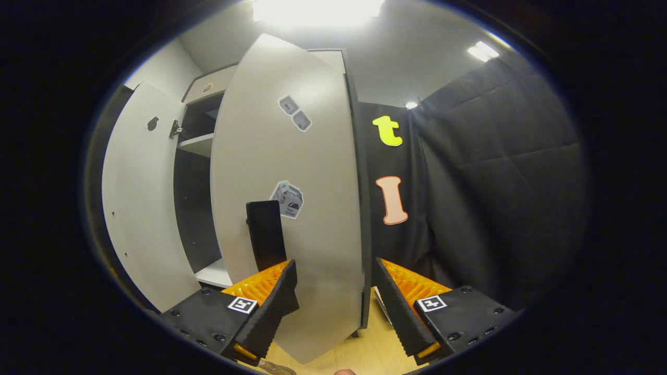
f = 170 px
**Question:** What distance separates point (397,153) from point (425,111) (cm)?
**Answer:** Just about 41.1 cm.

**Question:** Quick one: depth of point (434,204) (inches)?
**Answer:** Approximately 33.7 in.

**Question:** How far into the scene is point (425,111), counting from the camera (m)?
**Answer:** About 0.863 m.

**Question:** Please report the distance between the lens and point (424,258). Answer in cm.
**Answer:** I'd say 86.6 cm.

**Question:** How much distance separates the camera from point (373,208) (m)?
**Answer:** The depth is 0.843 m.

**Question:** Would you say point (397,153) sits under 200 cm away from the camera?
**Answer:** Yes

